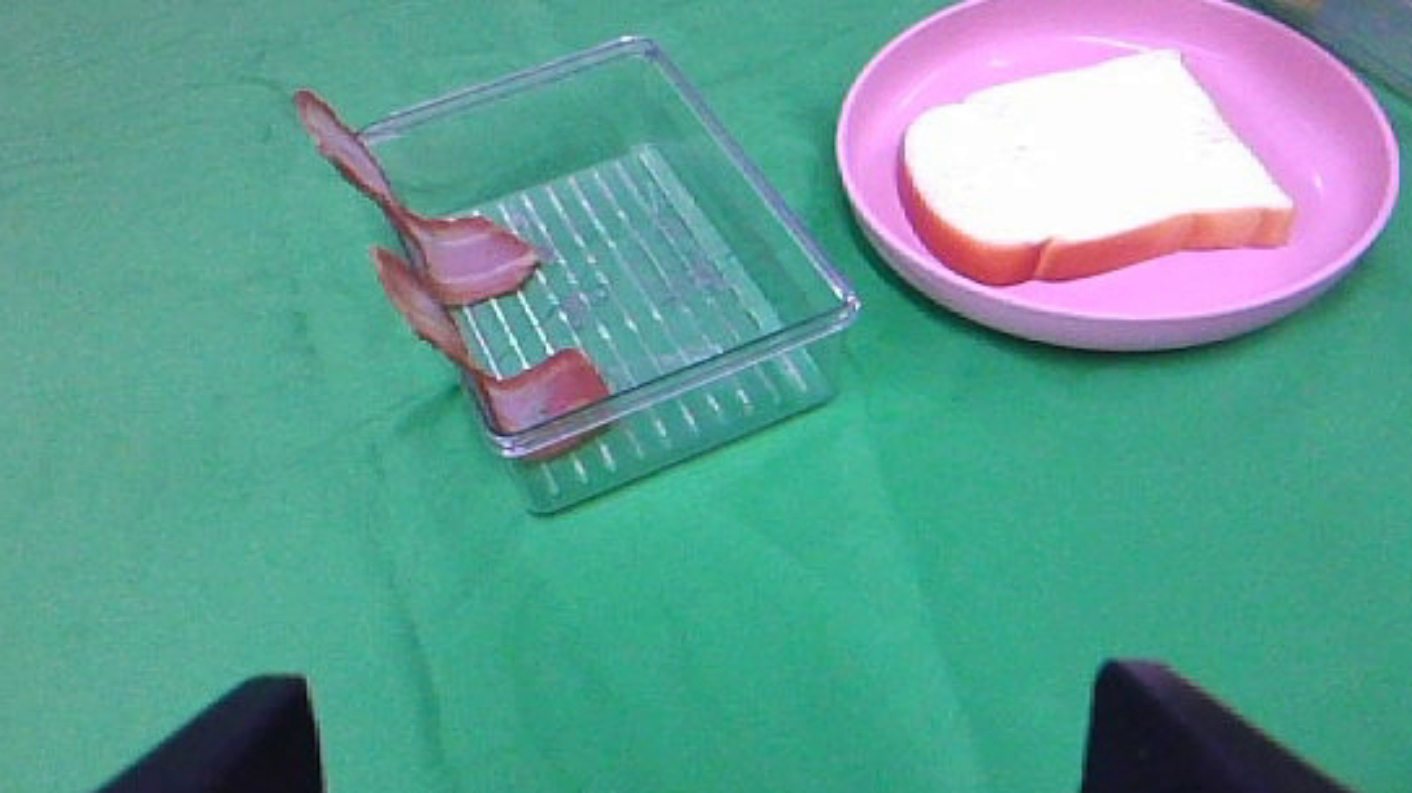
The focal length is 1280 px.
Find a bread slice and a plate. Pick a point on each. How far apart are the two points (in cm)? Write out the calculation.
Bread slice: pixel (1098, 167), depth: about 49.8 cm
Plate: pixel (1293, 102), depth: about 53.0 cm
Offset in the image plane: about 9.5 cm
Depth offset = 53.0 - 49.8 = 3.2 cm
Straight-line distance = sqrt(offset in the image plane^2 + depth offset^2) = sqrt(9.5^2 + 3.2^2) = 10.0 cm
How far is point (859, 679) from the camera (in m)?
0.40
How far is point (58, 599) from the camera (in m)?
0.44
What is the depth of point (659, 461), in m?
0.45
